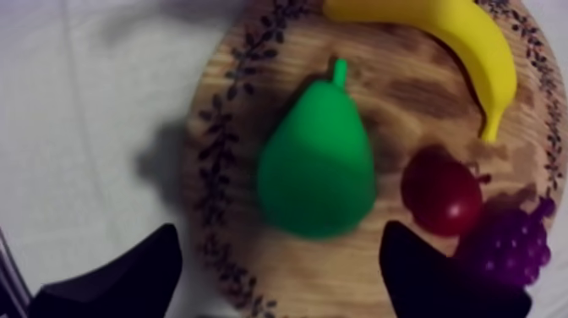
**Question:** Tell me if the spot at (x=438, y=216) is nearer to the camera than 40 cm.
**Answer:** Yes.

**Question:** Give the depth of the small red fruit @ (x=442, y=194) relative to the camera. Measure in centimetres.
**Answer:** 17.1 cm.

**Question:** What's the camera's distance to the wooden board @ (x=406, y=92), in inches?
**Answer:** 7.7 in.

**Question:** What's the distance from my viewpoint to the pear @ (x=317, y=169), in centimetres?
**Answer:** 14.9 cm.

